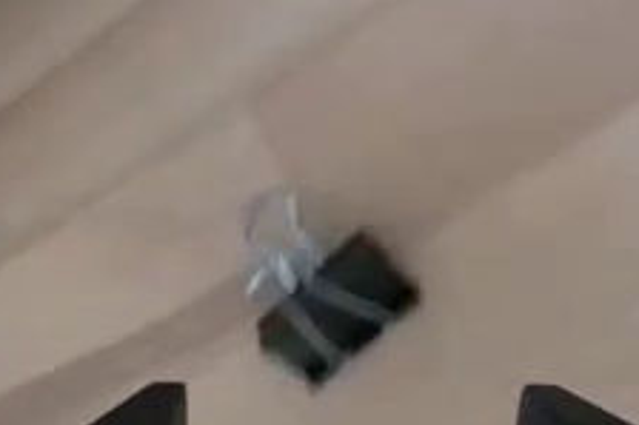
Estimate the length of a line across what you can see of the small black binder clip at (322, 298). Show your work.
Actual span ~ 4.0 cm
Opposite edges: (249, 213), (365, 347)
Span in pixels = sqrt((365 - 249)**2 + (347 - 213)**2) = 177 px
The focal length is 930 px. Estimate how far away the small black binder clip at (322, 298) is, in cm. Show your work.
Distance = focal length * actual span / span in pixels = 930 * 4.0 / 177 = 21.0 cm
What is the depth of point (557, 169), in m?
0.195
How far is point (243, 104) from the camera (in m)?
0.207
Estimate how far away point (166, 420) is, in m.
0.095
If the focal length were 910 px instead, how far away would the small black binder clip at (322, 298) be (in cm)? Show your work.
Distance = focal length * actual span / span in pixels = 910 * 4.0 / 177 = 20.6 cm
